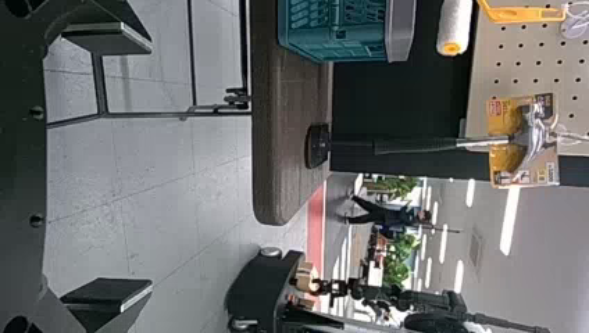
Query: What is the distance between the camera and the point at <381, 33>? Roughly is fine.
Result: 12 inches
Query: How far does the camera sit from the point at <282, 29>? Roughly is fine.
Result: 13 inches
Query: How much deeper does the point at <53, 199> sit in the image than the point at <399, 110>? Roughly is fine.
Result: 5 inches
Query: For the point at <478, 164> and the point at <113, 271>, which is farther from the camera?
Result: The point at <113, 271>
